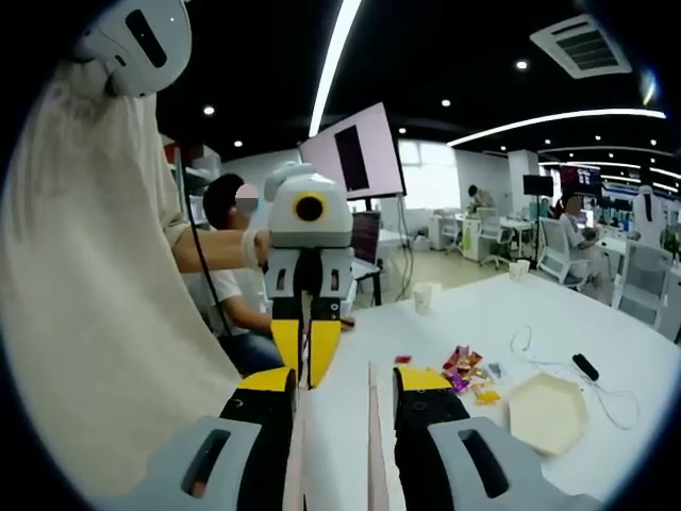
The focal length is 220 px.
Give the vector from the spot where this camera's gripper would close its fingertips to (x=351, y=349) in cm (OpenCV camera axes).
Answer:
(0.9, 18.8, 48.3)

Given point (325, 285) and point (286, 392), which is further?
point (325, 285)

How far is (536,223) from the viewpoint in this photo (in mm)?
2817

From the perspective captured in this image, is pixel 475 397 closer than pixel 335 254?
No

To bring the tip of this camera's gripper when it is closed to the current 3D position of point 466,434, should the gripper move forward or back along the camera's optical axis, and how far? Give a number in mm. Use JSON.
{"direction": "back", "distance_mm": 82}

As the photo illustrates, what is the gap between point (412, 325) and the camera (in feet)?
2.272

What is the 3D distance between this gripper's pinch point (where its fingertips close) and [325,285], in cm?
7.1

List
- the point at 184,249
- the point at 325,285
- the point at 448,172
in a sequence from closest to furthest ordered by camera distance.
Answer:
1. the point at 325,285
2. the point at 184,249
3. the point at 448,172

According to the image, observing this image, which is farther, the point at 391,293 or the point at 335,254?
the point at 391,293

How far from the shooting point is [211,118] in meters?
2.585

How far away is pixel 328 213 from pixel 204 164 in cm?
339.5

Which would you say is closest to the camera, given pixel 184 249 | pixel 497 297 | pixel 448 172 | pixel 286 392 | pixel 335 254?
pixel 286 392

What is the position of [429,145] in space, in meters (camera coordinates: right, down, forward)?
(2.081, -2.921, 4.704)

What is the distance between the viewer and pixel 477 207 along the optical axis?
11.793 ft

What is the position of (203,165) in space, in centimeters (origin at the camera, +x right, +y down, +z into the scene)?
(-202.0, -141.6, 254.6)

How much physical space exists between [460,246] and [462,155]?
2679mm

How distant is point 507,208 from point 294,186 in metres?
6.994

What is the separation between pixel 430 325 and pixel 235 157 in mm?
4935

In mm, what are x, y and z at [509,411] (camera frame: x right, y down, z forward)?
(329, 295, 285)

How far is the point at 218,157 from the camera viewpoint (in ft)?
9.009

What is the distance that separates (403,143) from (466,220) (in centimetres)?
243.1

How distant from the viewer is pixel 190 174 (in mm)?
1855

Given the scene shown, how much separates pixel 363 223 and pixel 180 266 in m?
0.834

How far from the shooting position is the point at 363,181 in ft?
2.805

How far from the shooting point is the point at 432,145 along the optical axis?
4709 millimetres

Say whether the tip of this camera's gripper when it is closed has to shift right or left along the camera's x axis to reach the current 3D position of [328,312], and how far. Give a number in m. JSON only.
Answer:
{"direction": "left", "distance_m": 0.023}

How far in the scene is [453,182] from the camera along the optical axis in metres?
4.916
